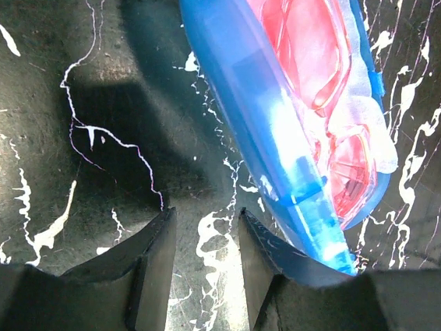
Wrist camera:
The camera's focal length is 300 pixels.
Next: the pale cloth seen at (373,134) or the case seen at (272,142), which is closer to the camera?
The case is nearer.
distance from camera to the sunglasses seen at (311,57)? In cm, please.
Its depth is about 13 centimetres.
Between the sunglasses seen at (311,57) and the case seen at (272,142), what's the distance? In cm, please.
Roughly 7 centimetres in a straight line.
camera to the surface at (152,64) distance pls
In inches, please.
The surface at (152,64) sits about 5 inches away.
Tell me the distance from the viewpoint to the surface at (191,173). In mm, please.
The surface at (191,173) sits about 152 millimetres away.
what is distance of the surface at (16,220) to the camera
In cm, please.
Looks like 12 centimetres.
